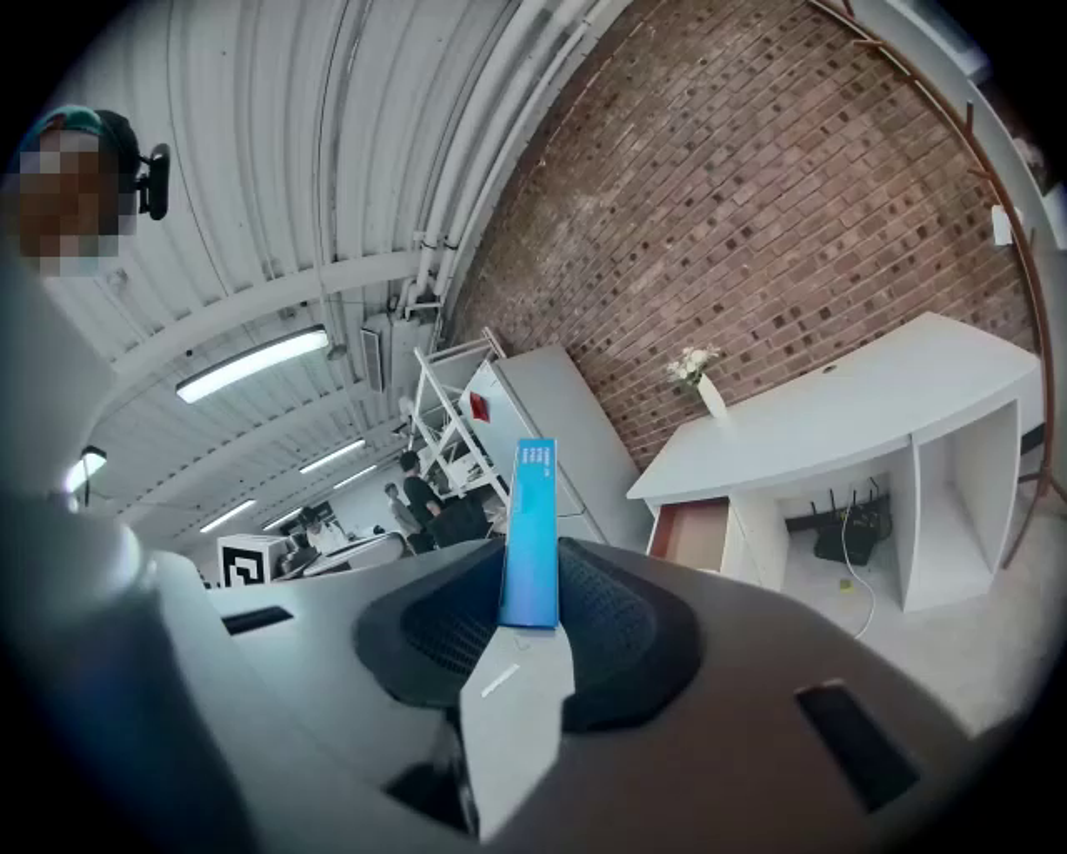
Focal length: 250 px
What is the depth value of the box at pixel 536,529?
4.2 in

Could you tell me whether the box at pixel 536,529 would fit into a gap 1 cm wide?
no

